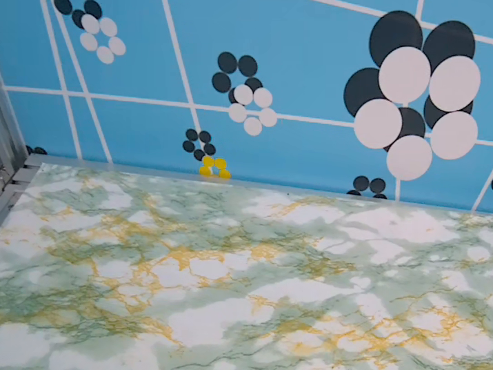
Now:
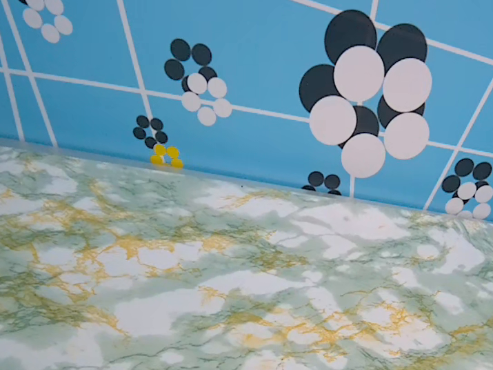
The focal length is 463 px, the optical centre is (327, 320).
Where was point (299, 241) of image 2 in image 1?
[346, 247]
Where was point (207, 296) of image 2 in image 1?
[257, 305]
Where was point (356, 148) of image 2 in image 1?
[401, 151]
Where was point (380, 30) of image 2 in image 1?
[426, 29]
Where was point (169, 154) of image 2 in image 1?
[217, 165]
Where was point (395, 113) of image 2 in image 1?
[442, 113]
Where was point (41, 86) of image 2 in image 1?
[97, 106]
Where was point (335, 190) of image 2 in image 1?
[380, 194]
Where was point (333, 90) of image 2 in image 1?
[378, 93]
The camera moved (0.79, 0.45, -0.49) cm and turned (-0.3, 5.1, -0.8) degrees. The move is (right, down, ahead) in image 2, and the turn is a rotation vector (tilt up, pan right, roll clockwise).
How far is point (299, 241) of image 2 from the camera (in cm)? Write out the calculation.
In image 1: (346, 247)
Lens distortion: small, but non-square pixels can throw off triangulation
Estimated depth ≈ 50.9 cm
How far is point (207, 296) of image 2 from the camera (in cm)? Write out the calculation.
In image 1: (257, 305)
Lens distortion: small
Corrected for the turn = (257, 305) rotated by (0.3, -5.1, 0.8) degrees = (214, 301)
Shift in x = 214 − 207 = 7 px, too small to triangulate
Estimated depth ≈ 43.4 cm
